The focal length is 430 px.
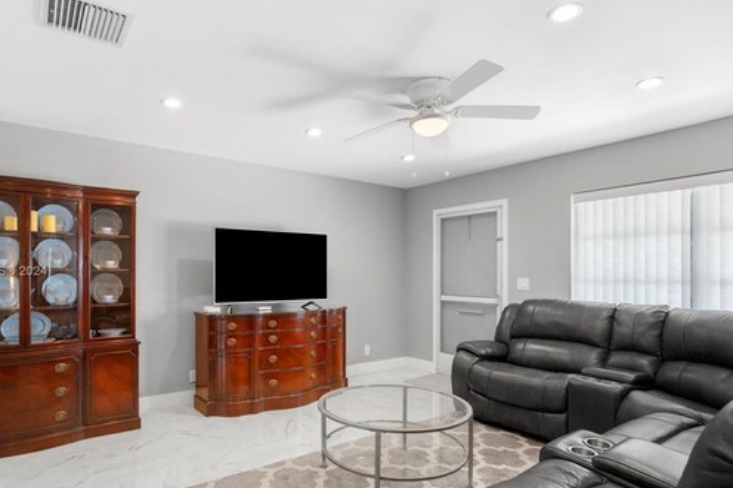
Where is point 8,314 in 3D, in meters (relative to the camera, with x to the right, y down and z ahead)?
(-2.70, 0.53, 3.00)

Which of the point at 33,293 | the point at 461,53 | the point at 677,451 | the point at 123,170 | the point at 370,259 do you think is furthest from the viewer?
the point at 370,259

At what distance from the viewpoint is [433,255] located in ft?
18.5

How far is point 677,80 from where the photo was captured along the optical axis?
9.44 ft

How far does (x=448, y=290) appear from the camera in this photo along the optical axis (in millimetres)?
5553

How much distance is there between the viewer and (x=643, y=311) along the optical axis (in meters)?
3.45

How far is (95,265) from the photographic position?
341cm

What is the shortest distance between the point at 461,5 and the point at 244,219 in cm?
311

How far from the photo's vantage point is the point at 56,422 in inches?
117

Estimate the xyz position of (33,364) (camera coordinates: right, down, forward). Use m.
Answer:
(-2.45, 0.88, 2.91)

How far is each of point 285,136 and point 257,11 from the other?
1757 millimetres

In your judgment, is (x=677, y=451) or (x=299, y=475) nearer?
(x=677, y=451)

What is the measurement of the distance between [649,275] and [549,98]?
195 centimetres

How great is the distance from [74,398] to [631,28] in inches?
167

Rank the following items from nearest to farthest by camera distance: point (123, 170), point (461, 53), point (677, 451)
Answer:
point (677, 451)
point (461, 53)
point (123, 170)

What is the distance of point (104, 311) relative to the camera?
3415 millimetres

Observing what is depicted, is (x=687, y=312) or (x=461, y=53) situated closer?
(x=461, y=53)

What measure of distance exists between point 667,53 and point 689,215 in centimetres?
176

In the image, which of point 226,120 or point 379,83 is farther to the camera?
point 226,120

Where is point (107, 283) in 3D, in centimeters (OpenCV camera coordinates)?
(-221, 33, 347)

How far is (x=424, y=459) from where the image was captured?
9.56 ft

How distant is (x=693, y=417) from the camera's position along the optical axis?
96.2 inches

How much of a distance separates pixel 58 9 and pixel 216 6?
2.40 feet
